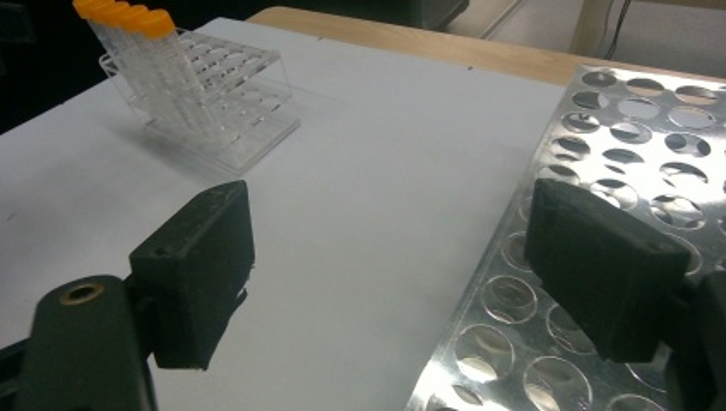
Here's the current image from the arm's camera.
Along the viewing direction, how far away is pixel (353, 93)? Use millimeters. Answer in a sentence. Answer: I'd say 378 mm.
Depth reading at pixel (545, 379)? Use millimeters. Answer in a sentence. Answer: I'd estimate 118 mm.
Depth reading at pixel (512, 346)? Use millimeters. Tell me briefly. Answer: 126 mm from the camera.
